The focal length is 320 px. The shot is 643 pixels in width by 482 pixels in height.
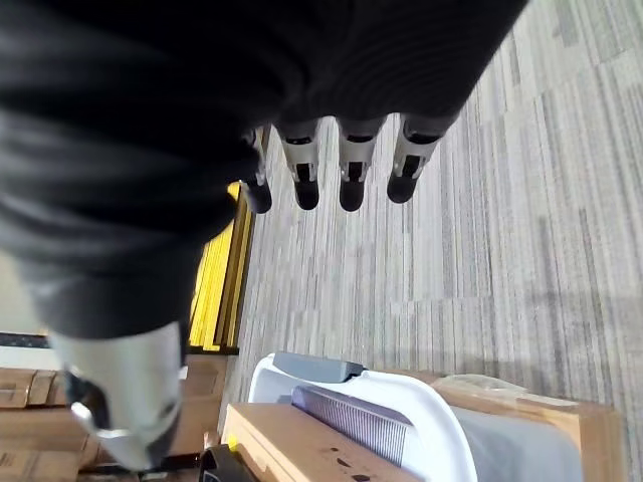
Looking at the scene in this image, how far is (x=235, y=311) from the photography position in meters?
1.74

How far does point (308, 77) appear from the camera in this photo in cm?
7.0

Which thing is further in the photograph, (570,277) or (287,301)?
(287,301)

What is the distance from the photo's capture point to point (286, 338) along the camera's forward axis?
4.338 feet

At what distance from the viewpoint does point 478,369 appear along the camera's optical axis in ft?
2.33

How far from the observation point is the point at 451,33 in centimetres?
6.5

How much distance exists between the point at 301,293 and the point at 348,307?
282 mm

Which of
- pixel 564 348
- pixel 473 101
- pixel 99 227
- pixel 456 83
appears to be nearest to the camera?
pixel 99 227

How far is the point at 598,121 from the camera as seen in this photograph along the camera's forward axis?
637 millimetres

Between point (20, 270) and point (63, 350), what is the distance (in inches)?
0.69

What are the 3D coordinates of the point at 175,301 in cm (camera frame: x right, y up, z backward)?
(-2.8, -1.0, -6.7)

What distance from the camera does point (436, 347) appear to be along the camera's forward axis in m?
0.80

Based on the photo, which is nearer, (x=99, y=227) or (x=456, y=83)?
(x=99, y=227)

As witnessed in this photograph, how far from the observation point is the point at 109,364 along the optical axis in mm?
64

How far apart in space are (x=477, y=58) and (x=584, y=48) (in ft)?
3.05

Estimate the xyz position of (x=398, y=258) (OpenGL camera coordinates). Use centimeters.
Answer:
(27.7, -0.6, -96.1)

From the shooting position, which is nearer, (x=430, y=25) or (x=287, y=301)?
(x=430, y=25)

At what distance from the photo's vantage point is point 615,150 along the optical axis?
603 millimetres

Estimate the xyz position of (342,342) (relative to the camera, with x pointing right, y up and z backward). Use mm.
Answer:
(118, -289, -1062)

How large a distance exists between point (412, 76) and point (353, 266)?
104.3 centimetres

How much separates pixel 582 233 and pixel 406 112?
2.385 feet

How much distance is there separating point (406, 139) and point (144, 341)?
10.5 cm

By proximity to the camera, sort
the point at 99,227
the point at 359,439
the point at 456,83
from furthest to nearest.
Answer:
1. the point at 359,439
2. the point at 456,83
3. the point at 99,227
